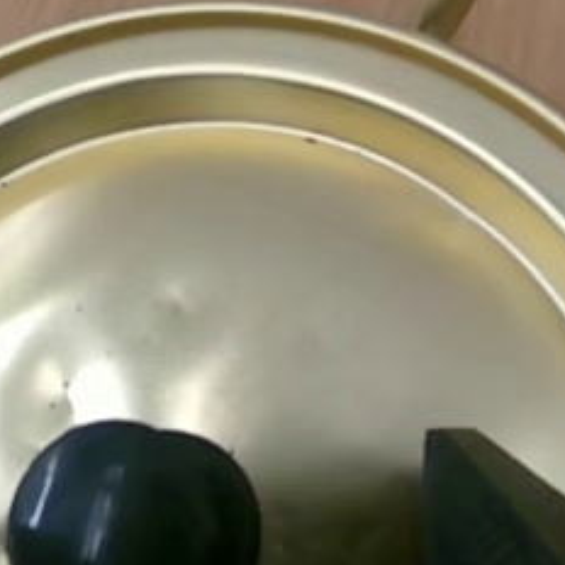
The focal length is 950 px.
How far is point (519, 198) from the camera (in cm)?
14.1
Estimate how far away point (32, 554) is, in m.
0.108
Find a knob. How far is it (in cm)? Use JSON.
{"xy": [135, 527], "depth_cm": 10.6}
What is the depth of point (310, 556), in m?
0.127
